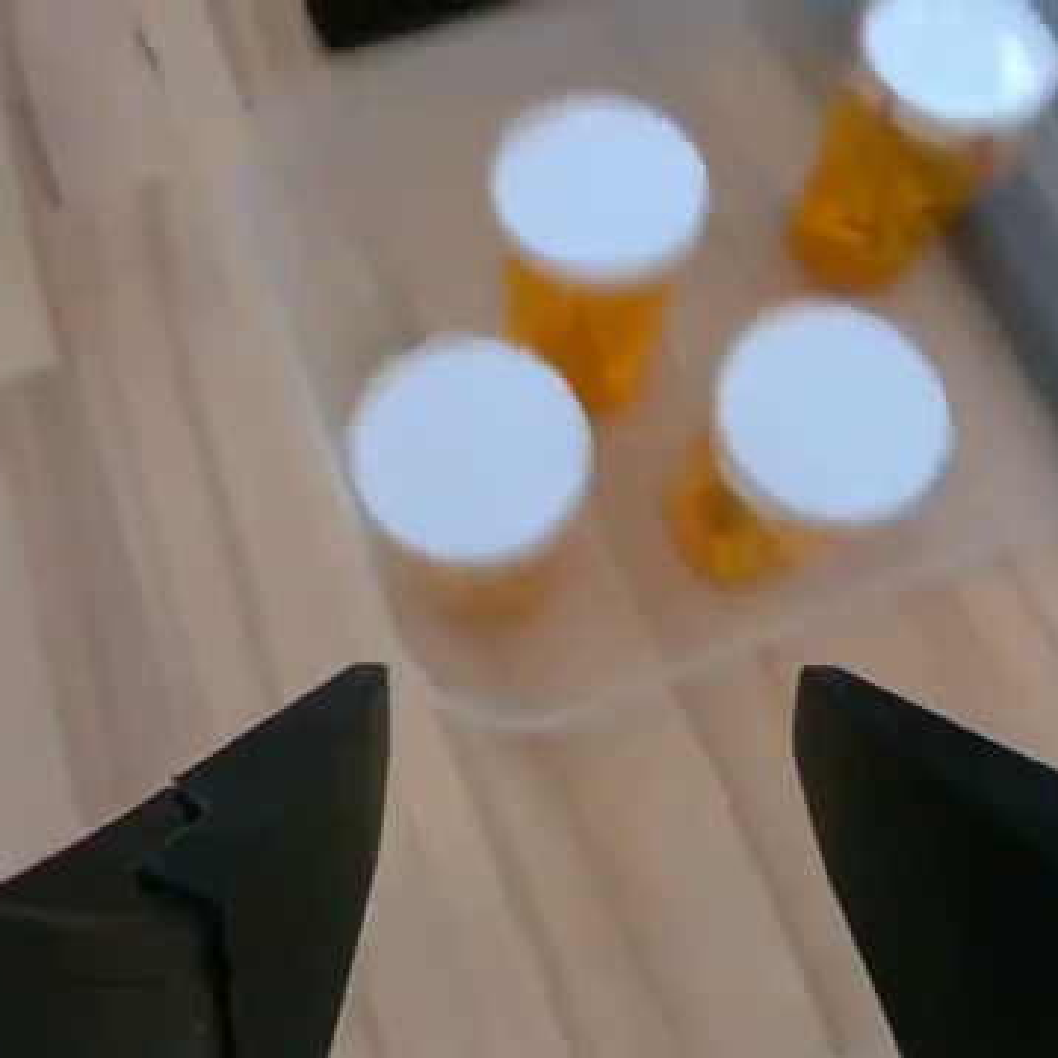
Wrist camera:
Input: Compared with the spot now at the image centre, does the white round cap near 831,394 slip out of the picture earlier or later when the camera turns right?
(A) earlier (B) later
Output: B
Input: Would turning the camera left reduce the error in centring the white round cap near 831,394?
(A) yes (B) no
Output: B
